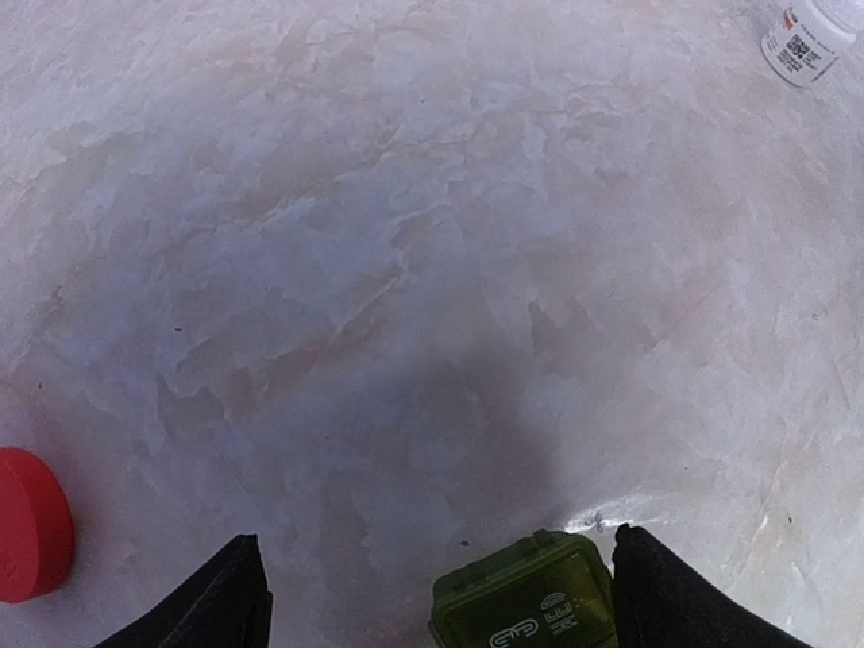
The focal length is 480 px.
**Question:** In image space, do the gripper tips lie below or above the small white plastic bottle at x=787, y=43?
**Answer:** Below.

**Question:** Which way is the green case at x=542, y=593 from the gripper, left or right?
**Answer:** Right.

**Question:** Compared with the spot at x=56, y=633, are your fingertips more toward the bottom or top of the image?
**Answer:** Top.

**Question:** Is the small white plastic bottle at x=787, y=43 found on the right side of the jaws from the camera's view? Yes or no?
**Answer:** Yes.

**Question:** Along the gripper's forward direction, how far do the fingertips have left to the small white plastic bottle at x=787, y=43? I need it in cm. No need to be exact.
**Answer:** About 12 cm.

